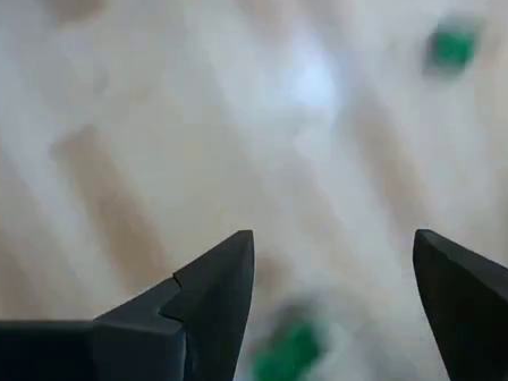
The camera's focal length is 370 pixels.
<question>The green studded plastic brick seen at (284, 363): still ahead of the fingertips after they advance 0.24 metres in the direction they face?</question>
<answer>No.</answer>
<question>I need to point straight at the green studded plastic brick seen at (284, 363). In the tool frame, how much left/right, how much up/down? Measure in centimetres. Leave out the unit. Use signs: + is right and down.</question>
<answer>(-2.1, 19.3)</answer>
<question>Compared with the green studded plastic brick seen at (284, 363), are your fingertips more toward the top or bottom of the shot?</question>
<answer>Top.</answer>
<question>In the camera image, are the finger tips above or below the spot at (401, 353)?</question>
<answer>Above.</answer>
